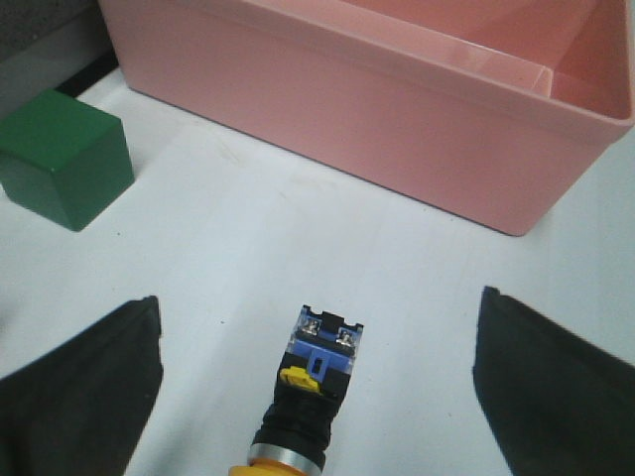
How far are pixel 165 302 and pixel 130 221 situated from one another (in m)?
0.058

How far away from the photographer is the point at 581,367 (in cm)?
7.4

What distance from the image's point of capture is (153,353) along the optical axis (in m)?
0.098

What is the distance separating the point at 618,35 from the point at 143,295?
0.320 m

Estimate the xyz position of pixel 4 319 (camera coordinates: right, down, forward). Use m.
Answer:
(-0.148, 0.049, 0.231)

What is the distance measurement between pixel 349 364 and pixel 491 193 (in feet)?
0.469

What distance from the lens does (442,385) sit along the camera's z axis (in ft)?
0.784

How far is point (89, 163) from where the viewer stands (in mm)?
252

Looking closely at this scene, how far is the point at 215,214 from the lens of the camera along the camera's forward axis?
28.9 cm

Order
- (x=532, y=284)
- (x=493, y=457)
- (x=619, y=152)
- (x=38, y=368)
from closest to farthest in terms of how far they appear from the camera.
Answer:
(x=38, y=368) < (x=493, y=457) < (x=532, y=284) < (x=619, y=152)

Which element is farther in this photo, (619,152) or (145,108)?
(619,152)

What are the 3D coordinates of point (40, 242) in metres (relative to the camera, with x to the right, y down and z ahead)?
(-0.148, 0.014, 0.261)

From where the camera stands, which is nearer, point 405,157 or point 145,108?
point 405,157

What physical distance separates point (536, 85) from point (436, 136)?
8.04 inches

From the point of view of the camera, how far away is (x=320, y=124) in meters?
0.298

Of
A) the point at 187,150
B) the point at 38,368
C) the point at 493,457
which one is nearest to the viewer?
the point at 38,368

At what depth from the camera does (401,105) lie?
0.263m

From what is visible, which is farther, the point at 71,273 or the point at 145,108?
the point at 145,108

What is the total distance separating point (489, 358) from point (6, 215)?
26.8 cm

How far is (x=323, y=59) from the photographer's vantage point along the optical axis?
0.858 feet

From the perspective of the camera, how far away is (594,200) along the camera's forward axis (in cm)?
33.7

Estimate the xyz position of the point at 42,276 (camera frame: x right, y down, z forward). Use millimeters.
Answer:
(-140, 30, 248)

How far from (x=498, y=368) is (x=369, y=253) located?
7.43 inches
